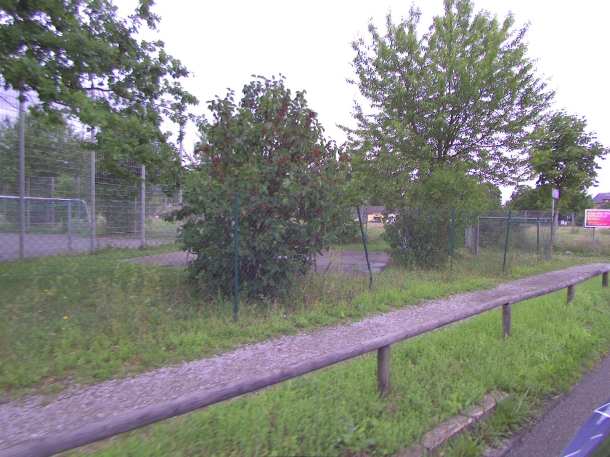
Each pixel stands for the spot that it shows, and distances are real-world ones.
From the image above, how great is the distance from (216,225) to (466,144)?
12.2 m

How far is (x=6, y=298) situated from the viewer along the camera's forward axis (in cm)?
623

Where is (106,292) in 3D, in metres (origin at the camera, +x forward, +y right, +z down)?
(6.97, -3.66, 1.14)

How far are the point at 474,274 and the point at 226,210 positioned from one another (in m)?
7.12

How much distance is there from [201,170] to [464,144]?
11.6m

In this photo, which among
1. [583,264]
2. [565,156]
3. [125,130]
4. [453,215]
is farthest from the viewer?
[565,156]

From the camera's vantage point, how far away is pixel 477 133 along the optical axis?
527 inches

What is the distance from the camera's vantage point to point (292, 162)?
734cm

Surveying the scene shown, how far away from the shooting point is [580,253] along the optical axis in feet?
57.6

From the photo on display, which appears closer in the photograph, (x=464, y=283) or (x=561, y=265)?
(x=464, y=283)

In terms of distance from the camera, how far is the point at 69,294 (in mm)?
6703

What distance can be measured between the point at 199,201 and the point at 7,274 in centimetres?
687

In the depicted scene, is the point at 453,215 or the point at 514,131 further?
the point at 514,131

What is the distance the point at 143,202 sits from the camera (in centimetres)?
417

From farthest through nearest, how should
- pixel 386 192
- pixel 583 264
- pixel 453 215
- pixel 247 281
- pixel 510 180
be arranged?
pixel 510 180 → pixel 583 264 → pixel 386 192 → pixel 453 215 → pixel 247 281

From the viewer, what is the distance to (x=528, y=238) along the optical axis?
1869 cm

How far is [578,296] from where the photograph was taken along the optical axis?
6.56 m

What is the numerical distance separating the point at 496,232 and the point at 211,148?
56.7 feet

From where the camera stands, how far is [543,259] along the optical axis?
13214 millimetres

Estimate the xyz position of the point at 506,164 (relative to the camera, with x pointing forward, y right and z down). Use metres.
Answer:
(14.60, 7.76, -2.36)

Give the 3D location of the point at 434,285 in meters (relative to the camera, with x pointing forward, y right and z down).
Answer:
(8.04, 2.73, 1.15)

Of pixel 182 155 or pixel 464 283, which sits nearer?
pixel 182 155

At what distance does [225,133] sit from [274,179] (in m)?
1.09
